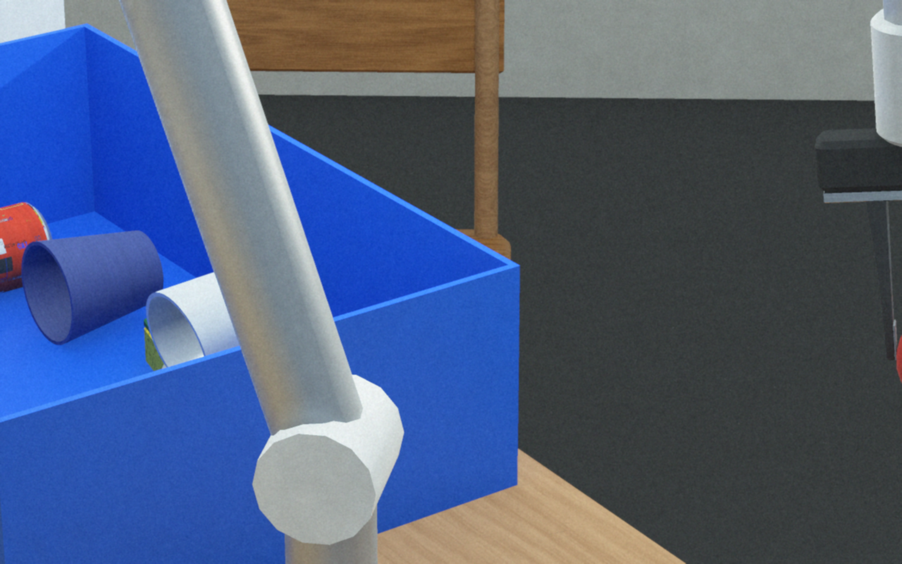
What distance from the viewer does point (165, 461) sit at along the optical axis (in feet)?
6.15

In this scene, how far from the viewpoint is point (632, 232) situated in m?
4.66

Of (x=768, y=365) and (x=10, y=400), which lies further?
(x=768, y=365)

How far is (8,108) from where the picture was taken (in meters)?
2.42

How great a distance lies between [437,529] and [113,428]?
0.905ft

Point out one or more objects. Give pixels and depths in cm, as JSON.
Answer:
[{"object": "cup", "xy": [88, 281], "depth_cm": 223.2}]

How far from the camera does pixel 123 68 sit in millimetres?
2394

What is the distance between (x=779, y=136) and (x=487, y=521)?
309.0 cm

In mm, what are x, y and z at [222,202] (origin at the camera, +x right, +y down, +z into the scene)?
(-126, -44, 1614)

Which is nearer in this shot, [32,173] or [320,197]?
[320,197]

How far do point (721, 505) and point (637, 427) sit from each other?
24.1 centimetres

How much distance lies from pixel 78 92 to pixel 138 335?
0.27 metres

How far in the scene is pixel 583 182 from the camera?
190.98 inches

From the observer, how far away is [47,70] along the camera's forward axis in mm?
2427

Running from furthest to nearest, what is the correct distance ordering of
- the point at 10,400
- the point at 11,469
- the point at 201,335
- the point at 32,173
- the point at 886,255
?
the point at 32,173 > the point at 10,400 > the point at 201,335 > the point at 11,469 > the point at 886,255

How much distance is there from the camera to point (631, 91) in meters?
5.20

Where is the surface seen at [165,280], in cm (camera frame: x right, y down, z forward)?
(-23.2, -0.1, 237.6)

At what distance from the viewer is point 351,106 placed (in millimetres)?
5162
